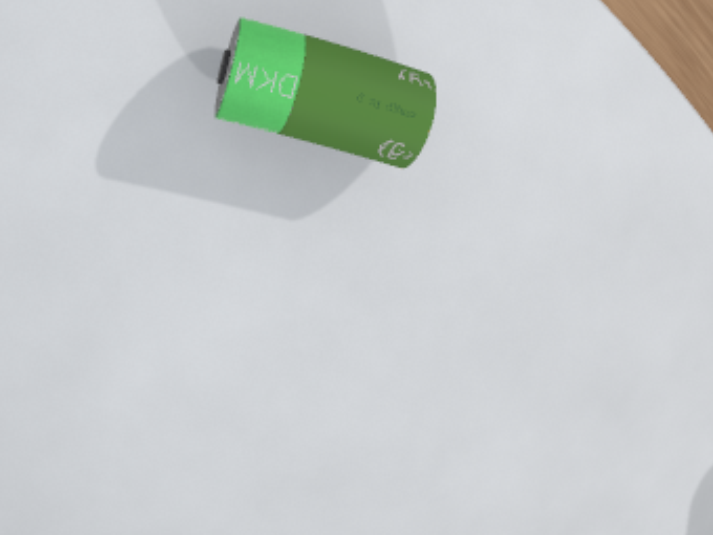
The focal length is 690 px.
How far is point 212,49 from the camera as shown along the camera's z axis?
17.2cm

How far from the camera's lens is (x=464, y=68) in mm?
191

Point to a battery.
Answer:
(323, 93)

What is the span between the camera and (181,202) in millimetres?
181

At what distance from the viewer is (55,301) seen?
0.178 meters

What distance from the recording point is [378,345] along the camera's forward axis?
207 millimetres

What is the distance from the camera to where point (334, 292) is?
0.652 feet

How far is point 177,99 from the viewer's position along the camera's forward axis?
17.3 cm
